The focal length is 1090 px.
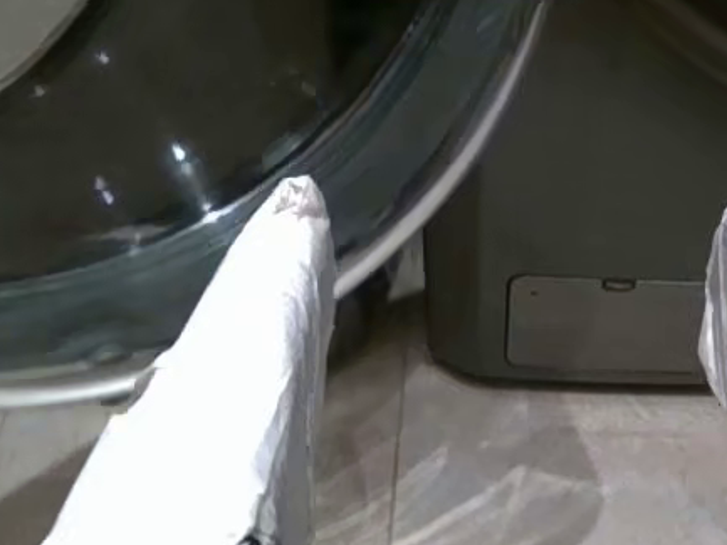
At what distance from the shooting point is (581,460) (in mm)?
895

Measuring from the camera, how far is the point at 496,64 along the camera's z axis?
427 mm

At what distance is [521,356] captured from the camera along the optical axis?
90.0 centimetres

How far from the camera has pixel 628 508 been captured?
864mm

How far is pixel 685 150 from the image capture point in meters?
0.726

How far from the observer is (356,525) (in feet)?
2.867

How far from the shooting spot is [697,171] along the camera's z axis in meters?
0.737

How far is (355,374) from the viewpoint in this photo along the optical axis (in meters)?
0.970
